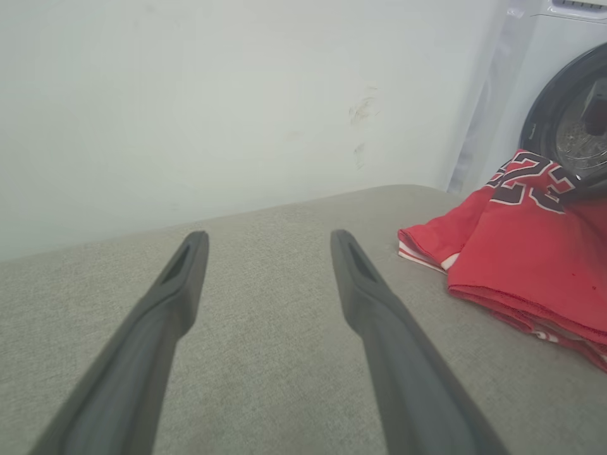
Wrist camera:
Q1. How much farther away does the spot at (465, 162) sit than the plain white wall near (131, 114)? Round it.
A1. Just about 23 inches.

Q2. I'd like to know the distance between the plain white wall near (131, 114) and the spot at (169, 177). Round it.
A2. The distance is about 5 inches.

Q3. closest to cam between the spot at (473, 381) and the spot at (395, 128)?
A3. the spot at (473, 381)

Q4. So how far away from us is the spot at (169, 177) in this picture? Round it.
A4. About 21 inches from the camera.

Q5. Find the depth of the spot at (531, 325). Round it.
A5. 11 inches.

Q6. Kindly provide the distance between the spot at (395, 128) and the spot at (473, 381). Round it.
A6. They're about 28 inches apart.

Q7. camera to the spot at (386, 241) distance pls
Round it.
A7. Somewhere near 16 inches.

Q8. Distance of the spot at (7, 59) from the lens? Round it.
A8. That's 14 inches.

